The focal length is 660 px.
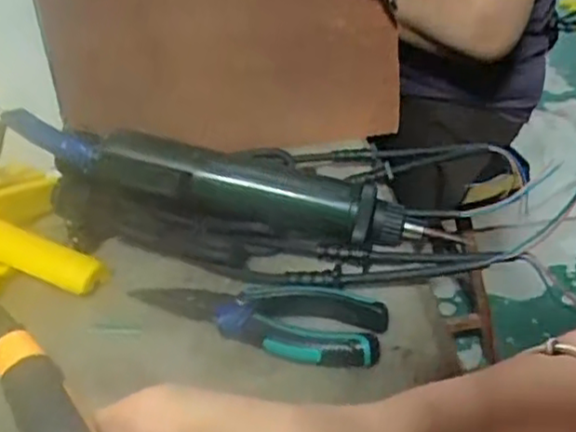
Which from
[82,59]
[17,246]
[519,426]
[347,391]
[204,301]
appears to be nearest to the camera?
[519,426]

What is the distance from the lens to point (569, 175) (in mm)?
2156

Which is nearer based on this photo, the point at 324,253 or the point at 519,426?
the point at 519,426

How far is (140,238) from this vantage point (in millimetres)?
465

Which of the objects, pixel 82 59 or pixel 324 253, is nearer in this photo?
pixel 324 253

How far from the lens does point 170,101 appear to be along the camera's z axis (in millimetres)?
576

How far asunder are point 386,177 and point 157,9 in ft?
0.72

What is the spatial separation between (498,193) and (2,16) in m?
0.79

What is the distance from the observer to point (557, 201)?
6.671 ft

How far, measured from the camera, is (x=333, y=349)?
1.147 ft

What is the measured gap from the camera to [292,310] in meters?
0.39

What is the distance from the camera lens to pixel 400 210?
43.9cm

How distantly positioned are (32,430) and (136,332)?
0.612 ft

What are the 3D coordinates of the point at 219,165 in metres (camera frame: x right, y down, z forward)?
(-0.045, -0.034, 0.442)

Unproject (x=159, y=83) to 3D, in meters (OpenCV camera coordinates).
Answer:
(-0.107, -0.111, 0.561)

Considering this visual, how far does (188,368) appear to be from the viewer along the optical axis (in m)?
0.37

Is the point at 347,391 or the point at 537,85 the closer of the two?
the point at 347,391

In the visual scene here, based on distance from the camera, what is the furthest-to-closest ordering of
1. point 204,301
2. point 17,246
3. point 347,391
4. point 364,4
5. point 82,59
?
point 82,59
point 364,4
point 17,246
point 204,301
point 347,391

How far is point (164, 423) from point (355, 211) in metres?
0.24

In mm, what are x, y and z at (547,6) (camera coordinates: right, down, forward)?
(412, -333, 1036)

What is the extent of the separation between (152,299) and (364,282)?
5.17 inches

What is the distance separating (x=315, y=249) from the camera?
1.426 ft
